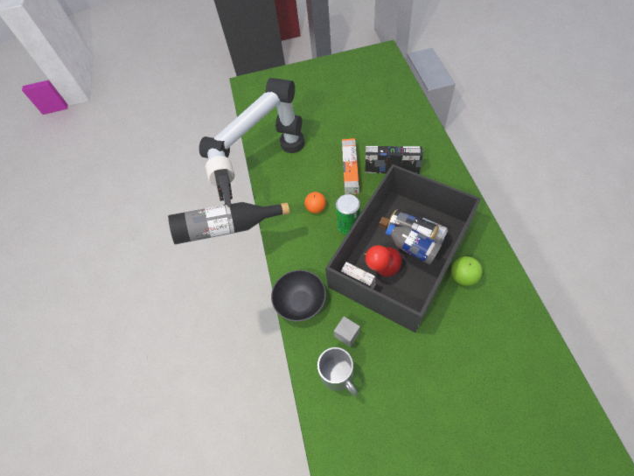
Input: ok so the bottle @ (414, 242) and the spot at pixel (387, 241), which one is further away from the camera in this shot
1) the bottle @ (414, 242)
2) the spot at pixel (387, 241)
Output: 2) the spot at pixel (387, 241)
Input: For this image, is the spot at pixel (48, 224) less than 1000 millimeters away from the camera?
1) Yes
2) No
Output: 2) No
Input: Tell me the distance between the spot at pixel (264, 101) and the bottle @ (414, 242).
1) 150 millimeters
2) 76 millimeters
3) 587 millimeters
4) 297 millimeters
Output: 3) 587 millimeters
